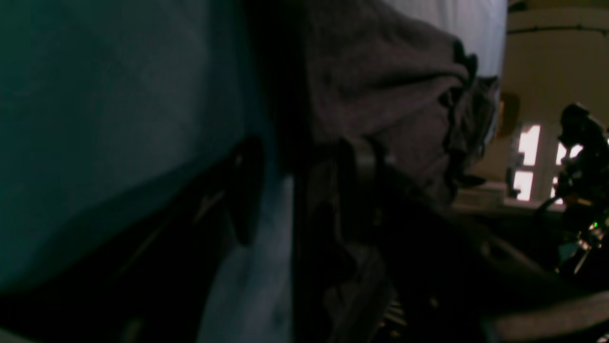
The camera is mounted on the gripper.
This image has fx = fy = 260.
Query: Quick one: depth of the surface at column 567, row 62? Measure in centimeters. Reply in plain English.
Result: The surface at column 567, row 62 appears at a camera distance of 158.8 centimeters.
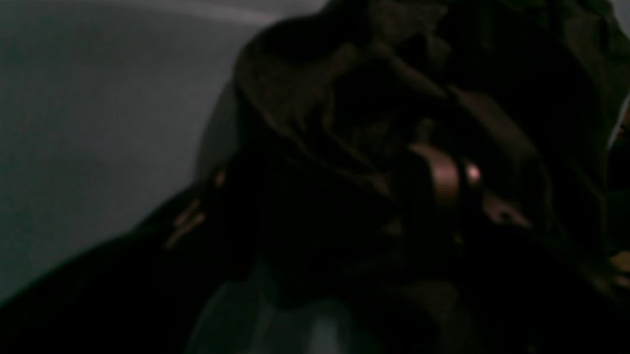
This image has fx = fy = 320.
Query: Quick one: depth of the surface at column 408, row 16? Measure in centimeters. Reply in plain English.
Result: The surface at column 408, row 16 appears at a camera distance of 17.2 centimeters.
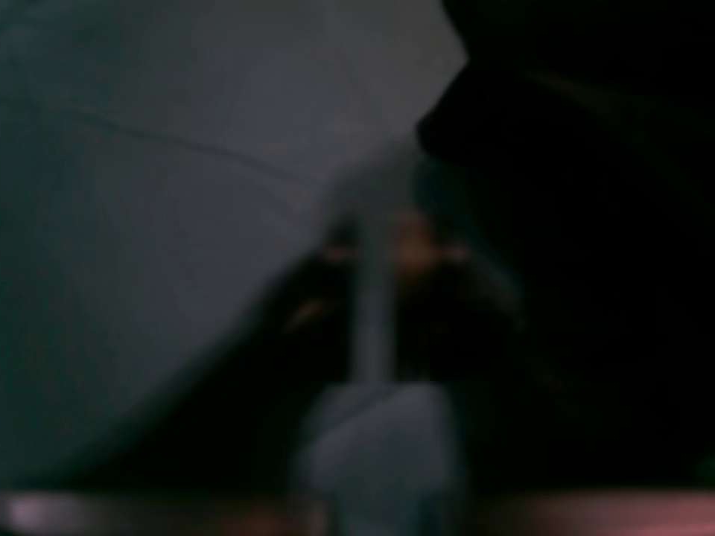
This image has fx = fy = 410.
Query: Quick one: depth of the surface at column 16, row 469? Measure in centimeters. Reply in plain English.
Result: The surface at column 16, row 469 appears at a camera distance of 21.0 centimeters.
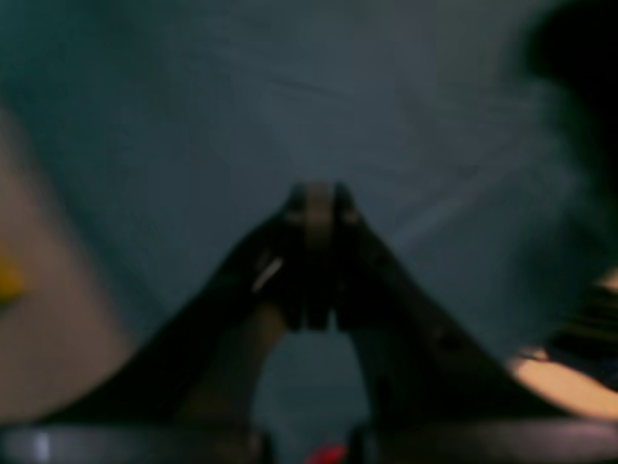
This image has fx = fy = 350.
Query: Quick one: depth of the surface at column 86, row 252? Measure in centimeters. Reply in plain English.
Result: The surface at column 86, row 252 appears at a camera distance of 28.0 centimeters.
